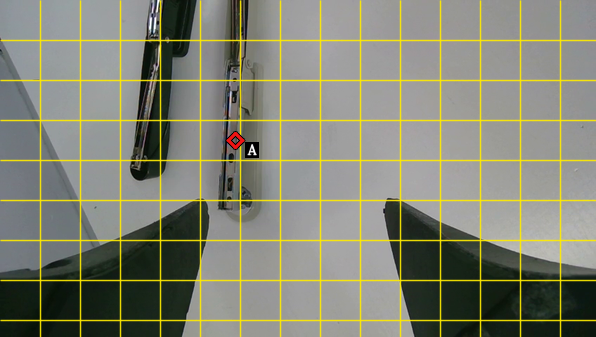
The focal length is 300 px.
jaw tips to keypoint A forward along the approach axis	11.3 centimeters
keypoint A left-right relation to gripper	left
